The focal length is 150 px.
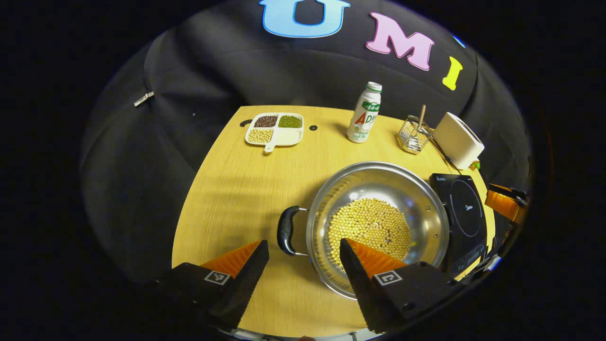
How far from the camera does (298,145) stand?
40.0 cm

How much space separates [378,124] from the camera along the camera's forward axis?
19.86 inches

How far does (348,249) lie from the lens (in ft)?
0.380

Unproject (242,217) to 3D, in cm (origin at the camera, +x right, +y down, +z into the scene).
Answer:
(-11.6, 9.4, 26.3)

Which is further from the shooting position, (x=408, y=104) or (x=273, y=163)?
(x=408, y=104)

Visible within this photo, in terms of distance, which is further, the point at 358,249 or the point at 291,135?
the point at 291,135

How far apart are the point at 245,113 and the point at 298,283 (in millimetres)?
602

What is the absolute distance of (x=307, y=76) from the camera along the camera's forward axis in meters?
0.478

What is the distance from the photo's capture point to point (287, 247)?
0.600 feet

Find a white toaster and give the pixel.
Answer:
(458,140)

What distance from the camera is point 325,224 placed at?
263mm

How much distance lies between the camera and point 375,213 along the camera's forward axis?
27.9cm

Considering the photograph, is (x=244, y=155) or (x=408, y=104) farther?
(x=408, y=104)

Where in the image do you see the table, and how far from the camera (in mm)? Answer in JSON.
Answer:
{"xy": [236, 189], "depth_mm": 302}

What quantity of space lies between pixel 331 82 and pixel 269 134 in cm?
38.2

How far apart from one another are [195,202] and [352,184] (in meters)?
0.337

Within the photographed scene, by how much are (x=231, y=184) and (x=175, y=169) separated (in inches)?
18.58

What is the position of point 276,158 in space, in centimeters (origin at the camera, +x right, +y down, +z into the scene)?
(-6.5, -4.1, 36.4)

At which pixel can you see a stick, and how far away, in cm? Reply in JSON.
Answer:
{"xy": [422, 113], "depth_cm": 36.2}

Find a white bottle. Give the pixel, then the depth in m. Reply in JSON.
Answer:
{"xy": [364, 114], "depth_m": 0.335}

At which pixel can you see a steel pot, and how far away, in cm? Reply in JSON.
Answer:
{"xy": [378, 223], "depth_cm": 26.4}

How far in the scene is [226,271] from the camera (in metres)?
0.074
